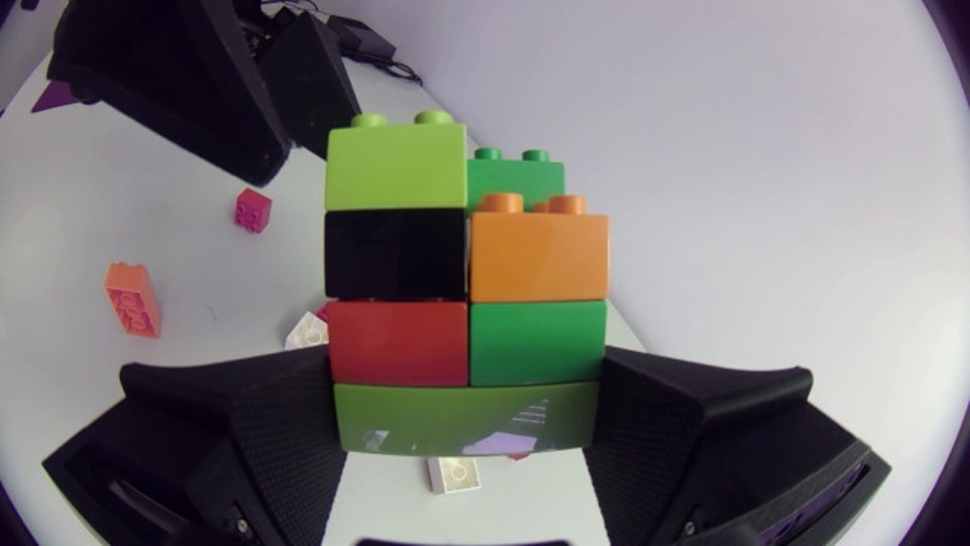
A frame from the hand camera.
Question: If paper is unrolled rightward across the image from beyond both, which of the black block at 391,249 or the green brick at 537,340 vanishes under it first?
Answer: the black block

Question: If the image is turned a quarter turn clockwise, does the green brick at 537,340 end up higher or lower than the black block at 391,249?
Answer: lower

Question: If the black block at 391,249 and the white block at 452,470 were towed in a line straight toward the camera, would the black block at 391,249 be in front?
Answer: yes

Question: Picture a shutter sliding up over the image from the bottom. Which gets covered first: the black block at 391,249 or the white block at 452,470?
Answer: the white block

